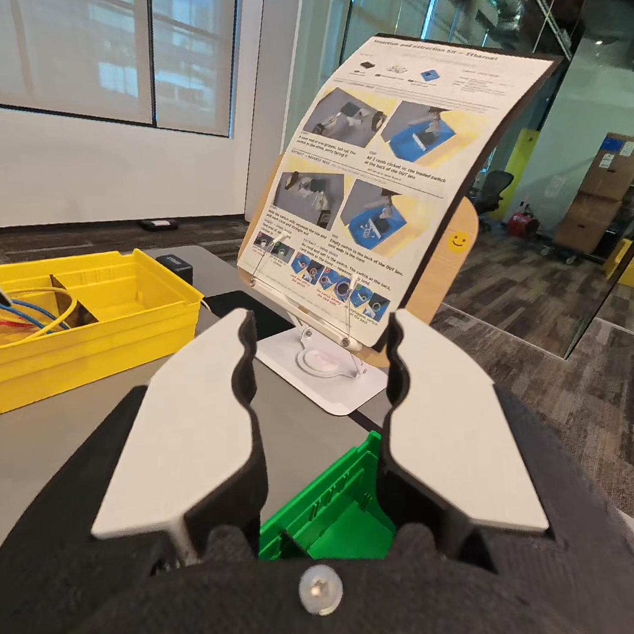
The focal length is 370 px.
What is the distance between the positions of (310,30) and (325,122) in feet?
11.440

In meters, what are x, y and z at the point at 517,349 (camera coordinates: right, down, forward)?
(1.392, 0.232, 2.505)

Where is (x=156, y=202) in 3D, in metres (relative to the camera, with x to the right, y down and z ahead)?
(-1.359, -0.959, 3.217)

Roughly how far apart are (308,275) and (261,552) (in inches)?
14.00

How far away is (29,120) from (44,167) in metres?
0.276

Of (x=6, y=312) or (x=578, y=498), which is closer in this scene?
(x=578, y=498)

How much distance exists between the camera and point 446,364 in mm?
97

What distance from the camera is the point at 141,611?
0.047 meters

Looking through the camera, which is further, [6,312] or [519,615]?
[6,312]

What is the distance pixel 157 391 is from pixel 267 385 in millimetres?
510

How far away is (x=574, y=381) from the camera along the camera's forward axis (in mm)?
2248

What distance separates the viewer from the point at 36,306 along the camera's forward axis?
0.588 m

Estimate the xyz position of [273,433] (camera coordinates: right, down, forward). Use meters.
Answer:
(-0.059, 0.163, 0.507)

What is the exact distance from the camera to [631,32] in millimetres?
4901

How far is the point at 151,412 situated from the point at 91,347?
0.483 meters

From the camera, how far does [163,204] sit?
3.273 m

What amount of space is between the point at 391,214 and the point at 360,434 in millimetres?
314

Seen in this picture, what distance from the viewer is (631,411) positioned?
206.5 centimetres

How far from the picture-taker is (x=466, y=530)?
60mm

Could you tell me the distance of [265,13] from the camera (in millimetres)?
3176
